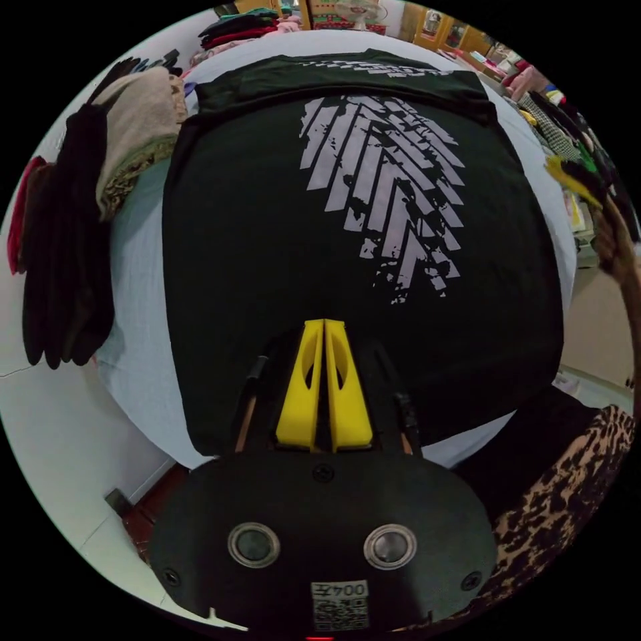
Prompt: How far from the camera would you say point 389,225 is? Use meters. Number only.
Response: 0.161

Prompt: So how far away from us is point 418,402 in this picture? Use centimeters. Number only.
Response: 17.8

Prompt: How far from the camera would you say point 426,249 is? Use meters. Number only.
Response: 0.161

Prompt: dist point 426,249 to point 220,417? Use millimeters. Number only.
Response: 300

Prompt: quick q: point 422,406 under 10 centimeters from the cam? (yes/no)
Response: No.

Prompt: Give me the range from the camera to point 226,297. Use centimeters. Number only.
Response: 18.0

